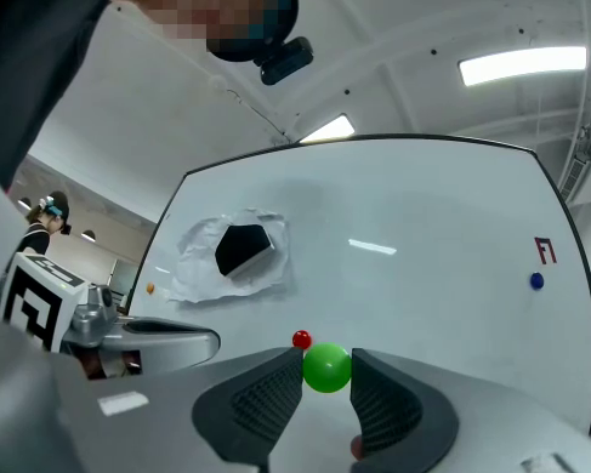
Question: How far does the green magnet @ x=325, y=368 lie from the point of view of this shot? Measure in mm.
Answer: Roughly 90 mm

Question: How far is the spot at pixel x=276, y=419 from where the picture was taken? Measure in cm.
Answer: Roughly 6 cm

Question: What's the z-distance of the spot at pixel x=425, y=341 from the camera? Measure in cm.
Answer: Roughly 19 cm

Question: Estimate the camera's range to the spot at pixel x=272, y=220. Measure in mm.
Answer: Roughly 383 mm

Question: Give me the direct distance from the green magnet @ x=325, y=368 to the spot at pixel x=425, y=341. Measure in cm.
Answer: Roughly 20 cm

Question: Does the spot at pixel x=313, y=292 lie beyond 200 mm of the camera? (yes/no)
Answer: Yes

